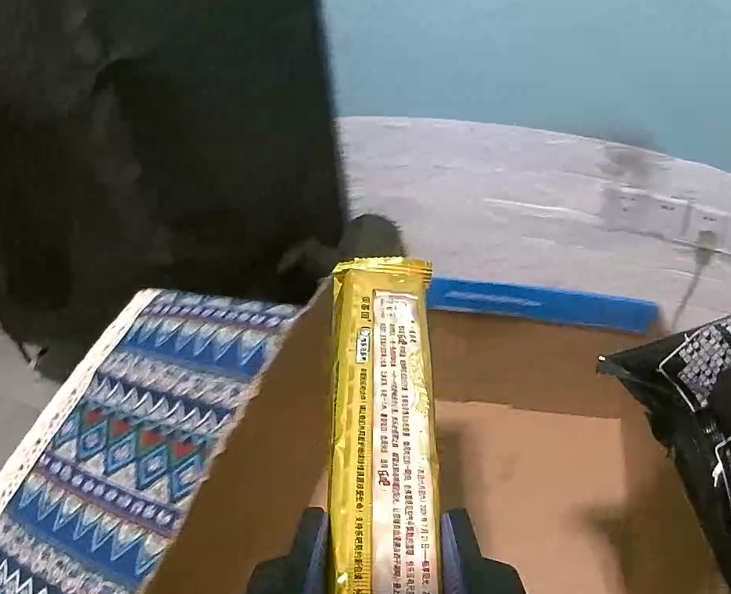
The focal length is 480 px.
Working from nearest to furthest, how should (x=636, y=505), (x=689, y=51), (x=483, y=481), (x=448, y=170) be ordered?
(x=636, y=505) < (x=483, y=481) < (x=689, y=51) < (x=448, y=170)

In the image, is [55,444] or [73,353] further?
[73,353]

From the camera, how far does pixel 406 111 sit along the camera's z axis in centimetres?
83.9

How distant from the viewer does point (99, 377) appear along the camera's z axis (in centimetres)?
41.8

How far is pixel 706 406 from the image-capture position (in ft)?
0.380

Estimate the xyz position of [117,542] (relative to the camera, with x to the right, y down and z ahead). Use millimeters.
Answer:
(-190, 173, 290)

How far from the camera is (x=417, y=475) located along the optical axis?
119 millimetres

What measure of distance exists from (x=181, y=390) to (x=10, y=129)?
0.391 meters

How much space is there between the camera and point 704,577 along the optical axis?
134 millimetres

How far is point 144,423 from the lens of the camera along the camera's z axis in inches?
14.84

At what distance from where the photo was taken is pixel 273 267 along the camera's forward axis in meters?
0.777

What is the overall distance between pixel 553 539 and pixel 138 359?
0.395m

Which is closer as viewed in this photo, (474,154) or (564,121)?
(564,121)

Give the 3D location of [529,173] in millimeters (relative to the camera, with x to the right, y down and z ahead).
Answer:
(293, -237, 827)

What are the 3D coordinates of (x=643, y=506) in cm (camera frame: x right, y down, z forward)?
(17.2, 12.1, 23.8)

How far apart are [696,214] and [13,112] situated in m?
1.054

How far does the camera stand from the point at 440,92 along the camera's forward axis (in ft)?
2.617

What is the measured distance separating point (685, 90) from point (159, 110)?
0.779m

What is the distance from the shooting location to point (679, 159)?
0.697 meters

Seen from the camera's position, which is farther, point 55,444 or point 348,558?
point 55,444

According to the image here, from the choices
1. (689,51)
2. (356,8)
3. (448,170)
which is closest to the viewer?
(689,51)

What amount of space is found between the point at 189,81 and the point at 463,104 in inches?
18.79

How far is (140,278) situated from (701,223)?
931 millimetres
